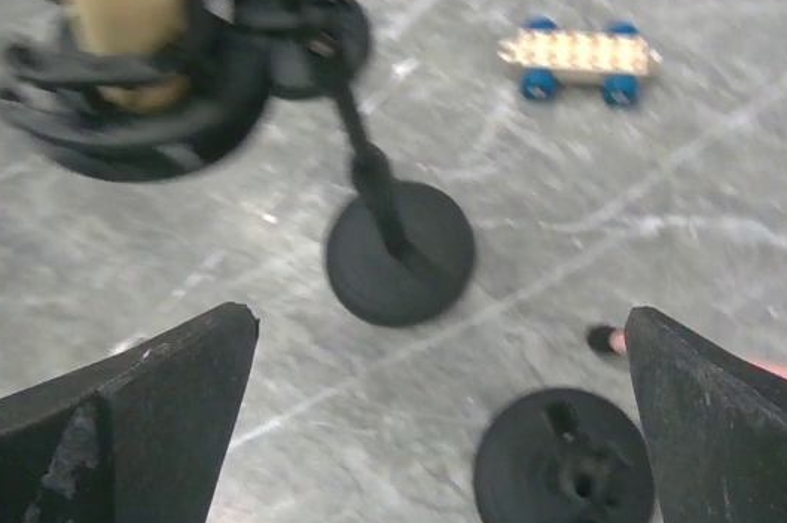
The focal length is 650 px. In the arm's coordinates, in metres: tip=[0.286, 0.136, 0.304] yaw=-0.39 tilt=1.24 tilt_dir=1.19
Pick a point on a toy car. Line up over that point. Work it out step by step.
Toy car: pixel (609, 57)
Spot straight below the gripper: (477, 431)
Error right in the picture: about 0.104 m
Error up in the picture: about 0.271 m
Picture right, in the arm's axes = (cos(yaw), sin(yaw)) = (cos(-0.39), sin(-0.39)) = (0.925, -0.380)
Picture up, in the arm's axes = (-sin(yaw), cos(yaw)) = (0.380, 0.925)
Move = error right * picture right + error up * picture up = 0.104 * (0.925, -0.380) + 0.271 * (0.380, 0.925) = (0.199, 0.211) m
Goal = tip + move = (0.286, 0.136) + (0.199, 0.211) = (0.485, 0.347) m
Distance to move = sqrt(0.199^2 + 0.211^2) = 0.290 m
Already lined up (within 0.02 m)? 0.290 >= 0.02, so no
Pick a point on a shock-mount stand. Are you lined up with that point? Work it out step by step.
Shock-mount stand: pixel (600, 502)
Spot straight below the gripper: (477, 431)
Error right in the picture: about 0.048 m
Error up in the picture: about -0.042 m
Picture right, in the arm's axes = (cos(yaw), sin(yaw)) = (cos(-0.39), sin(-0.39)) = (0.925, -0.380)
Picture up, in the arm's axes = (-sin(yaw), cos(yaw)) = (0.380, 0.925)
Move = error right * picture right + error up * picture up = 0.048 * (0.925, -0.380) + (-0.042) * (0.380, 0.925) = (0.028, -0.057) m
Goal = tip + move = (0.286, 0.136) + (0.028, -0.057) = (0.314, 0.079) m
Distance to move = sqrt(0.028^2 + (-0.057)^2) = 0.064 m
Lined up (within 0.02 m)? 0.064 >= 0.02, so no
